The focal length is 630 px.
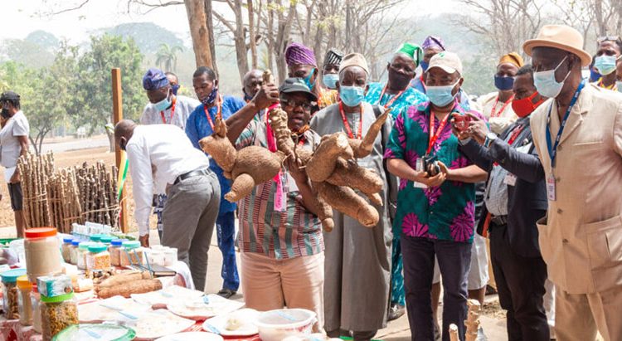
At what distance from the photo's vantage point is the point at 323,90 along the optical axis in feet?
21.5

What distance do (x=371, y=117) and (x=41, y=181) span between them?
3.71 metres

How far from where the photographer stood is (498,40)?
98.4 feet

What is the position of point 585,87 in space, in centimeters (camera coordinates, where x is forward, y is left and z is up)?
(308, -135, 41)

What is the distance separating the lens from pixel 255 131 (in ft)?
10.3

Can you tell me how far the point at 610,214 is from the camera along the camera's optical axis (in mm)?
2961

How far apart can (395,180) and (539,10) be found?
74.7ft

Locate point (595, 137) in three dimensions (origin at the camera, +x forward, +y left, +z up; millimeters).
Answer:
(2941, -1340, 156)

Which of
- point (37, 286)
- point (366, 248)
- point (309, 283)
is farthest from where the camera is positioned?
point (366, 248)

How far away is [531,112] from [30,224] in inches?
186

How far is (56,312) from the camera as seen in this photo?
235 cm

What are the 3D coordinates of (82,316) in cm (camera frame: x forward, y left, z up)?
(263, 96, -62)

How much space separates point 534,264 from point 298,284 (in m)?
1.37

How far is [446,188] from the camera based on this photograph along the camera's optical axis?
361 centimetres

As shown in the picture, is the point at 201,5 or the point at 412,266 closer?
the point at 412,266

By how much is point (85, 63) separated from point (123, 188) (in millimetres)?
46903

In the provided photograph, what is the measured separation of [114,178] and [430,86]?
11.9ft

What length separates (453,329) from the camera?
164 centimetres

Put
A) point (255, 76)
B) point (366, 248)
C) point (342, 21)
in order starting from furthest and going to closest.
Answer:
point (342, 21) > point (255, 76) > point (366, 248)

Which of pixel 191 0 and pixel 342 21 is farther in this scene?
pixel 342 21

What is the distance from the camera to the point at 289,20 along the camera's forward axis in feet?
44.5

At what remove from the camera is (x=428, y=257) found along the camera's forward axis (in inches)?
147

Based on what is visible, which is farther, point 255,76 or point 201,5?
point 201,5
